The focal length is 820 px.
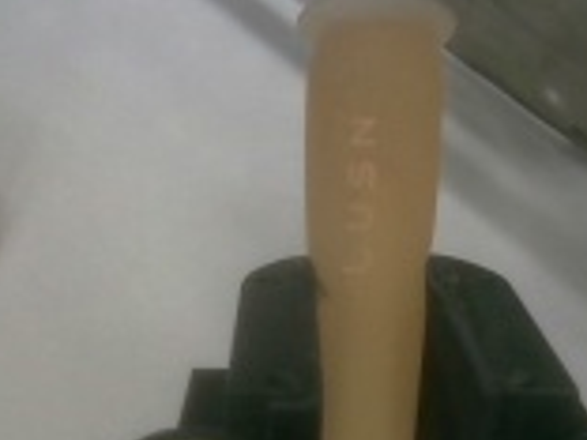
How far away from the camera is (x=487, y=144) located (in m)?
0.169

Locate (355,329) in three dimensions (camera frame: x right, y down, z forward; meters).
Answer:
(0.006, 0.011, 0.082)

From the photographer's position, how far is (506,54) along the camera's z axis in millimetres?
157

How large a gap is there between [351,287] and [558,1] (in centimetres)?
7.4

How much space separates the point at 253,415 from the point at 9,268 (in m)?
0.123

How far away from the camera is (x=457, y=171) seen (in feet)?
0.550

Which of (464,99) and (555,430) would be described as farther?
(464,99)

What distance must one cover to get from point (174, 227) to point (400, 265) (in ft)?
0.325

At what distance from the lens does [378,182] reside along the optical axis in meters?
0.083

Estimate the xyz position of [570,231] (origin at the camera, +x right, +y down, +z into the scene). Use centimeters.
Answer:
(5.4, 0.2, 15.8)

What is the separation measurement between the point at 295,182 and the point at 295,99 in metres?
0.020

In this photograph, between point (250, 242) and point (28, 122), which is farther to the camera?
point (28, 122)

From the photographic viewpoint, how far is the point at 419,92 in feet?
0.276

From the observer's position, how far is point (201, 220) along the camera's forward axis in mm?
174

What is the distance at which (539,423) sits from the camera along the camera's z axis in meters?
0.070

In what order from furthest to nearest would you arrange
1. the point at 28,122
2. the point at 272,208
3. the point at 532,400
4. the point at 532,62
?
the point at 28,122, the point at 272,208, the point at 532,62, the point at 532,400

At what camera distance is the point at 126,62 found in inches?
7.65

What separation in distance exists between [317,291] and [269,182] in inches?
3.53

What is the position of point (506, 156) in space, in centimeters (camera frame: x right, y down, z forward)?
(4.3, -1.3, 16.7)

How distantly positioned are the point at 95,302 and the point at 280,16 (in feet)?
0.254

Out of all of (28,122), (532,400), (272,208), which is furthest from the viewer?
(28,122)

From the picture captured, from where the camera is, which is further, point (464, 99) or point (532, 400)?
point (464, 99)

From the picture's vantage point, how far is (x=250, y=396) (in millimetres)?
71
